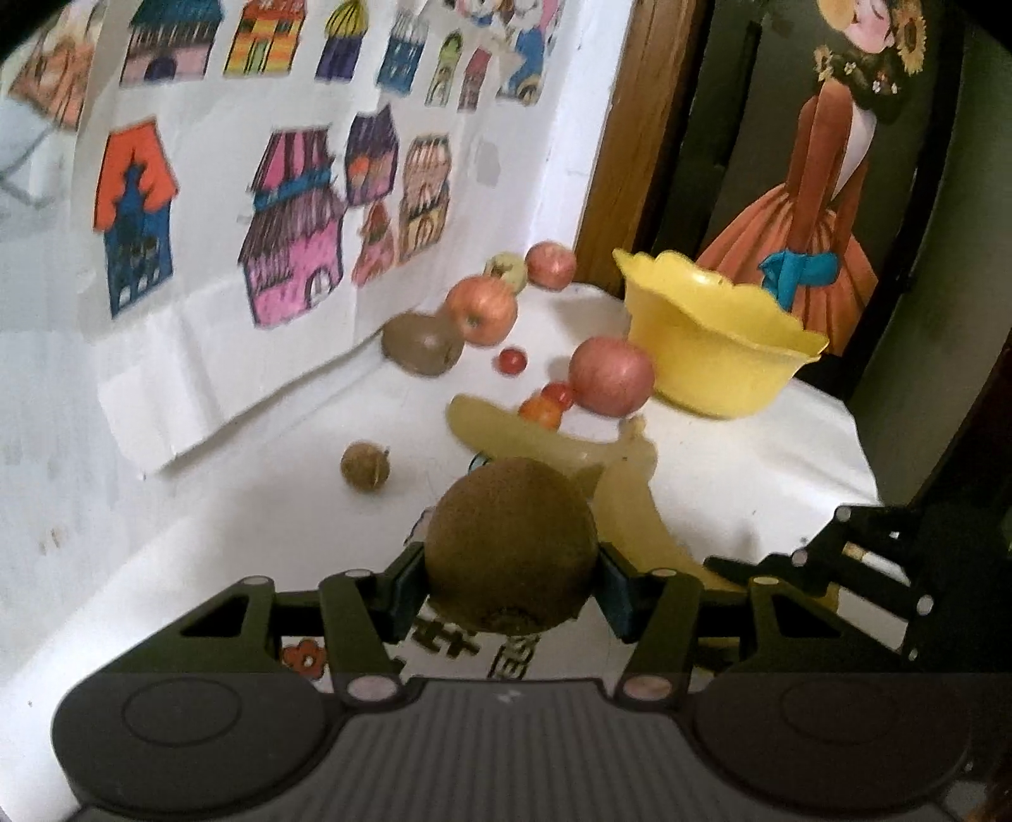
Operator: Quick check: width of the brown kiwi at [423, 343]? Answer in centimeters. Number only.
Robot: 6.5
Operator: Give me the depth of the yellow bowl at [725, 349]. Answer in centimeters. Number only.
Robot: 33.8
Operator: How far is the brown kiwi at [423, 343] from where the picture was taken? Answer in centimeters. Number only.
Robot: 34.8
